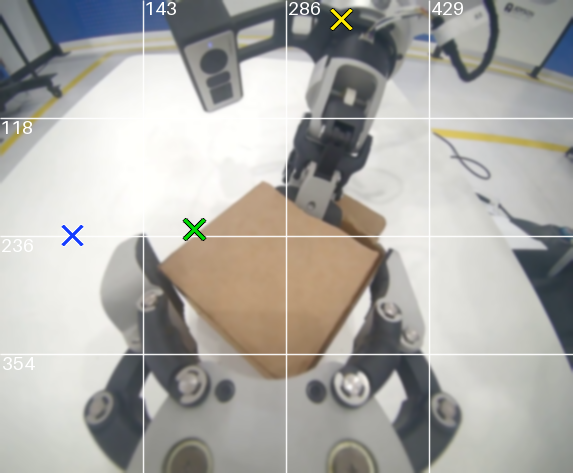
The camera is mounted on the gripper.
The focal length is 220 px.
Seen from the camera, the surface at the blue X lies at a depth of twenty centimetres.
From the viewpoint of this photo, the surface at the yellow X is thirteen centimetres away.
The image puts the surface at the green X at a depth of twenty-one centimetres.
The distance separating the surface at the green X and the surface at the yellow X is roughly twenty centimetres.
